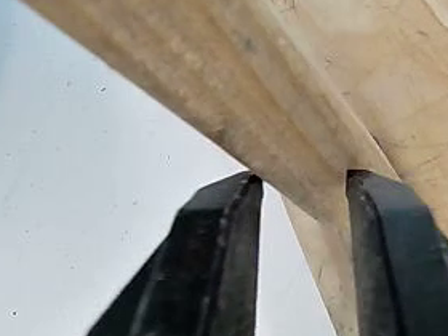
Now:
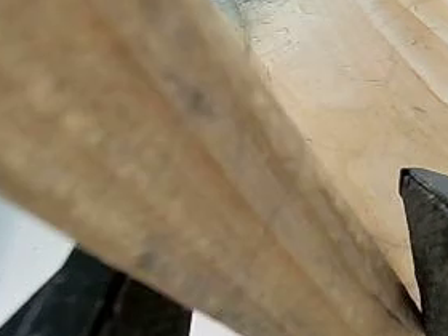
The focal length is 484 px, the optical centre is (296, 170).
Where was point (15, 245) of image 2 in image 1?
out of view
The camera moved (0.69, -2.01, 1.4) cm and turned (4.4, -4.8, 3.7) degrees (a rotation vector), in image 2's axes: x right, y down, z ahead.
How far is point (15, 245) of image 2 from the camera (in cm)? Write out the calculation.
Same point in image 1: out of view, so can't triangulate
Depth by eye ≈ 27.4 cm
